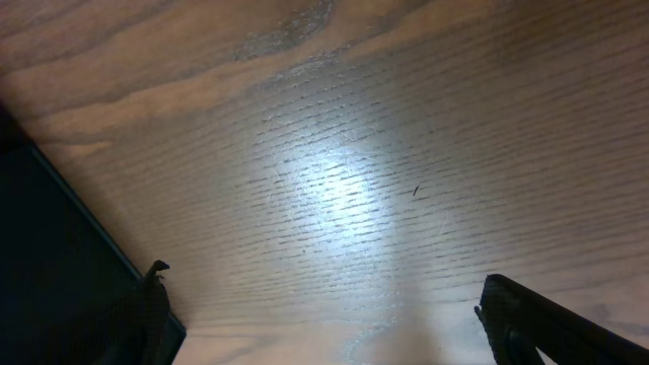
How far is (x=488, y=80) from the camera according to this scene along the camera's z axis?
141 millimetres

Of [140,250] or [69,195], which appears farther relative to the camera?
[140,250]

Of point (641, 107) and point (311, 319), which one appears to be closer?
point (641, 107)

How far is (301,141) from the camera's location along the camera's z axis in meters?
0.17

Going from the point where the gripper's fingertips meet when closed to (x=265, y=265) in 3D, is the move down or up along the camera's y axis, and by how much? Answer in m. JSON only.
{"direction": "down", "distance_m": 0.021}

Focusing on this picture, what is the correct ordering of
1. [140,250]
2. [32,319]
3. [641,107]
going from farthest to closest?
1. [140,250]
2. [32,319]
3. [641,107]

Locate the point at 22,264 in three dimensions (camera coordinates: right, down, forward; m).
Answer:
(-0.163, 0.045, 0.178)

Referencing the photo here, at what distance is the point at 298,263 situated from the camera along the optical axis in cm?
21.3

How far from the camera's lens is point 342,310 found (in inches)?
9.06

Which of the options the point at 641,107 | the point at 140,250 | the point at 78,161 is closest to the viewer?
the point at 641,107

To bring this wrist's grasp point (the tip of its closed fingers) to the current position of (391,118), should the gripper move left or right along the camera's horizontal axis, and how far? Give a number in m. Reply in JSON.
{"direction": "right", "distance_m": 0.033}

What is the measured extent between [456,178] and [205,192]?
0.14 meters

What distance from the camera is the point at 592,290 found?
18.9 centimetres

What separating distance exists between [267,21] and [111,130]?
11.0cm

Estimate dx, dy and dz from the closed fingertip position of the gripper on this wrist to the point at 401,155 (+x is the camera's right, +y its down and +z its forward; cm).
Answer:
(4.0, -4.8, 7.0)

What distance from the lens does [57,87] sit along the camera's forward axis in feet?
0.57

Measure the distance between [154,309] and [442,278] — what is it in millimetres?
166

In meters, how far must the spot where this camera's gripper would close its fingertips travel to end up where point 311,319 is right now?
0.16

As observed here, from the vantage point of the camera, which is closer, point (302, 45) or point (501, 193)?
point (302, 45)

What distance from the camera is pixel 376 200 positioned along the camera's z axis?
0.18 meters

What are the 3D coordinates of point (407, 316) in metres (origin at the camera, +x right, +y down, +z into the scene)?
(0.058, 0.093, 0.224)

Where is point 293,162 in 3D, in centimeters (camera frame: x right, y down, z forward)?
(-1.5, -1.0, 17.6)

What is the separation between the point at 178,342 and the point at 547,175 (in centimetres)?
28.3

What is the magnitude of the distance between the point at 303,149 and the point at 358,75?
1.83 inches

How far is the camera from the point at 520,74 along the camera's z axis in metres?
0.14

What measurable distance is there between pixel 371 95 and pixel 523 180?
87 mm

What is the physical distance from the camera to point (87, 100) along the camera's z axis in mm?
175
